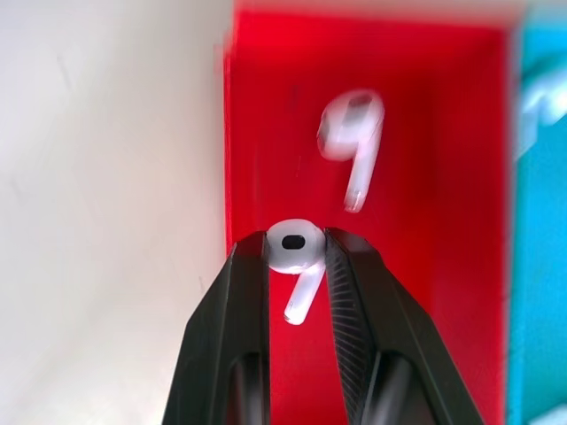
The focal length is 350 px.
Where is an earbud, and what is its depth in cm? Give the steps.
Location: (349, 133)
Endpoints: (318, 141), (377, 155)
Size in the image = √((377 − 318)² + (155 − 141)²) = 61 px
True size ≈ 3.0 cm
Distance from the camera = focal length × true size ÷ size in the image = 350 × 3.0 ÷ 61 = 17.2 cm
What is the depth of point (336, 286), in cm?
8.5
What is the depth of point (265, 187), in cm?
17.7
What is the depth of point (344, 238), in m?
0.09
